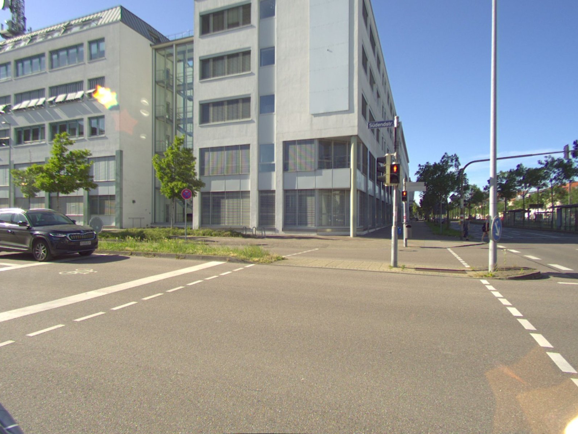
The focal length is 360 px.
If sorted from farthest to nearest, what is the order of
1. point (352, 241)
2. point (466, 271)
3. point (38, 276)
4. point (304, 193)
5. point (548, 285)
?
1. point (304, 193)
2. point (352, 241)
3. point (466, 271)
4. point (38, 276)
5. point (548, 285)

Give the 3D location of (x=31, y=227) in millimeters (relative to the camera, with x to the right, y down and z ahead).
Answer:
(-8309, 334, 11161)

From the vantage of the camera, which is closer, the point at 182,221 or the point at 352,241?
the point at 352,241

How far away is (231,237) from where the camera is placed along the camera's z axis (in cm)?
2351

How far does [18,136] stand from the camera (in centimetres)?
3726

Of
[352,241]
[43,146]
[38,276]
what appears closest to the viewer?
[38,276]

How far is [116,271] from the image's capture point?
9.60 m

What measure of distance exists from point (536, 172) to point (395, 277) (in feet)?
150

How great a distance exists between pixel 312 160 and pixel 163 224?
1786 centimetres

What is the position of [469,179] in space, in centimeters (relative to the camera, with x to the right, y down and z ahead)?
(1652, -335, 3412)

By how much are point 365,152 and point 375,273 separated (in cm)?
2096

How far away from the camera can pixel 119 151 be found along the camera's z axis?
104ft

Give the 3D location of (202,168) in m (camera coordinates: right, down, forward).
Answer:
(-7.03, -3.83, 28.95)

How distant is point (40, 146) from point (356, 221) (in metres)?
32.6

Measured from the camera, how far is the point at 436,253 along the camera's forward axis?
626 inches

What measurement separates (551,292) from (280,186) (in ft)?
67.1

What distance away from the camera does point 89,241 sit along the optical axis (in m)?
11.7

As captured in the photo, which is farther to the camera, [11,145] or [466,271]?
[11,145]

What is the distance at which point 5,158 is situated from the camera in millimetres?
37196

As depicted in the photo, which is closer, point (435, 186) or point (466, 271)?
point (466, 271)

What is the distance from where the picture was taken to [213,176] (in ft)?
93.5

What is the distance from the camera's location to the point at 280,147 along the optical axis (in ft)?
87.1

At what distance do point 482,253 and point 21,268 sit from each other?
17.0 m
